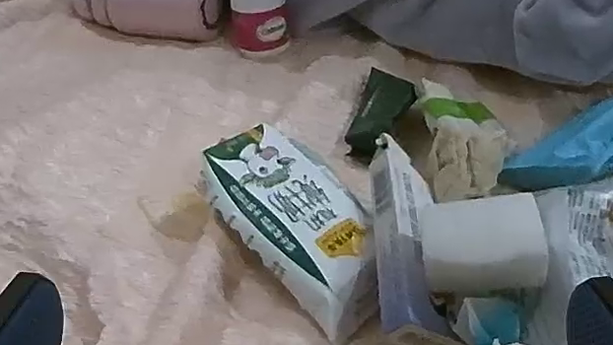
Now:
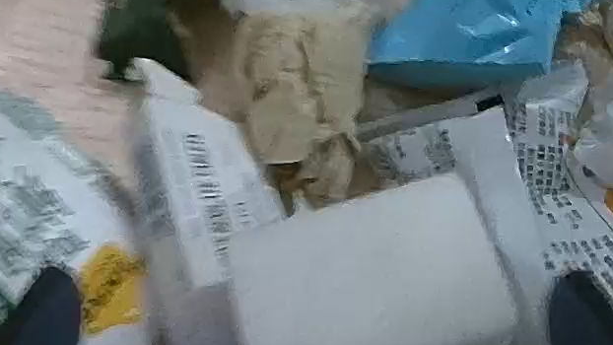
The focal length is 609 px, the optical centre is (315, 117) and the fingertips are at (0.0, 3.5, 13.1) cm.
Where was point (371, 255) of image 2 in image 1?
[488, 226]
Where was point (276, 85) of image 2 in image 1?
[452, 161]
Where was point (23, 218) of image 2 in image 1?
[303, 197]
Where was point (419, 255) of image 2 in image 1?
[509, 231]
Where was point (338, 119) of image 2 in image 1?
[481, 187]
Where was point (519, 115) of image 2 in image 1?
[578, 197]
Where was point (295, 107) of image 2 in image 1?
[460, 175]
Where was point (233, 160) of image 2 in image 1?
[423, 194]
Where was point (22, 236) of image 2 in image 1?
[301, 205]
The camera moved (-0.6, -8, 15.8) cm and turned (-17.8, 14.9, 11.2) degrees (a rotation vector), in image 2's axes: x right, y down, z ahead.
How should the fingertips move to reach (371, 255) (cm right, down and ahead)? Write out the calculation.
In image 1: (488, 226)
Lens distortion: small
With the camera's turn undone = (488, 226) rotated by (17.8, -14.9, -11.2) degrees = (324, 16)
Shift in y = 16 − 255 = -239 px
Pixels from centre = 16 − 117 = -101 px
Depth = (focal length × move down − pixels from centre × move ahead) ÷ shift = (609 × (-8) − (-101) × 15.8) ÷ (-239) = (-4872 − (-1595.8)) ÷ (-239) = -3276.2 ÷ (-239) = 13.7 cm
Right of the camera = (x − centre x) × depth ÷ focal length = (371 − 315) × 13.7 ÷ 609 = 1.3 cm
Down from the camera = (y − centre y) × depth ÷ focal length = (255 − 117) × 13.7 ÷ 609 = 3.1 cm
From the fingertips = (right, down, depth) − fingertips = (1.3, 3.1, 13.7) − (0.0, 3.5, 13.1) = (1.3, -0.4, 0.6) cm
If I closed now, would that point be between the fingertips? maybe
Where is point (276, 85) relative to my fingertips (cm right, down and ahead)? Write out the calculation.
In image 1: (452, 161)
Lens distortion: small
With the camera's turn undone = (452, 161) rotated by (17.8, -14.9, -11.2) degrees = (280, -42)
Shift in y = -42 − 85 = -127 px
Pixels from centre = -42 − 117 = -159 px
Depth = (focal length × move down − pixels from centre × move ahead) ÷ shift = (609 × (-8) − (-159) × 15.8) ÷ (-127) = (-4872 − (-2512.2)) ÷ (-127) = -2359.8 ÷ (-127) = 18.6 cm
Right of the camera = (x − centre x) × depth ÷ focal length = (276 − 315) × 18.6 ÷ 609 = -1.2 cm
Down from the camera = (y − centre y) × depth ÷ focal length = (85 − 117) × 18.6 ÷ 609 = -1.0 cm
From the fingertips = (right, down, depth) − fingertips = (-1.2, -1.0, 18.6) − (0.0, 3.5, 13.1) = (-1.2, -4.5, 5.5) cm
If I closed now, would that point be between the fingertips? no
